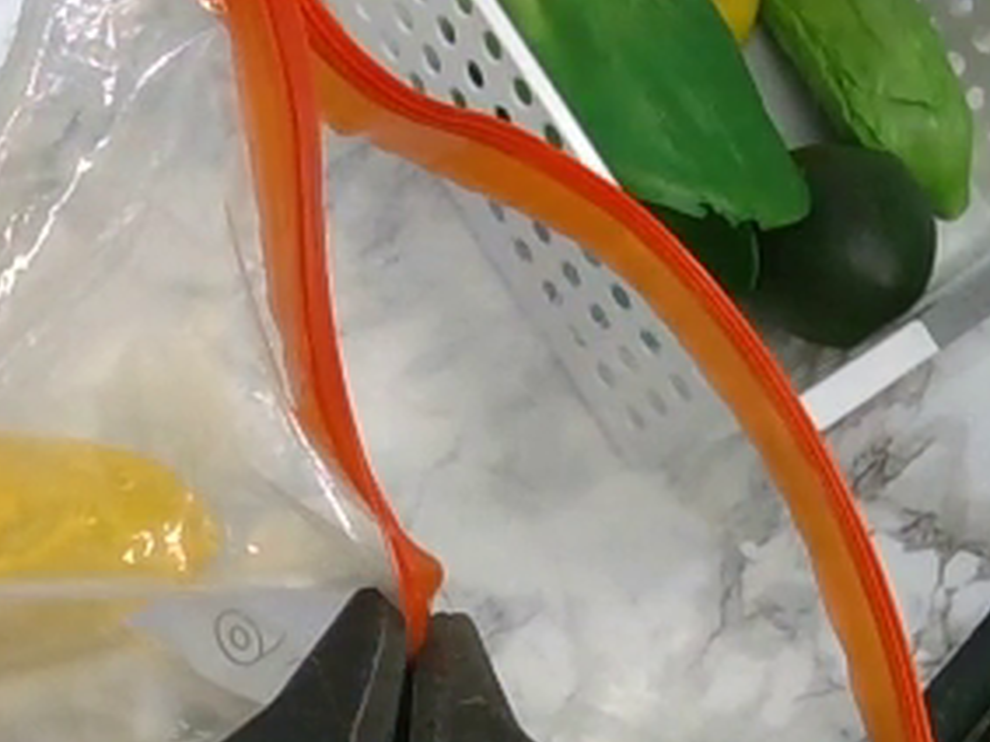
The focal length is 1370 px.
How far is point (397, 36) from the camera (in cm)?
41.0
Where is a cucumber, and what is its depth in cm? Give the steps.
Pixel: (848, 22)
Endpoints: (817, 98), (934, 28)
Apparent span = √((934 − 817)² + (98 − 28)²) = 136 px
Actual span ≈ 4.0 cm
Depth = focal length × actual span / apparent span = 1370 × 4.0 / 136 = 40.3 cm
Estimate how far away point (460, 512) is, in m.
0.405
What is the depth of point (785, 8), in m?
0.452
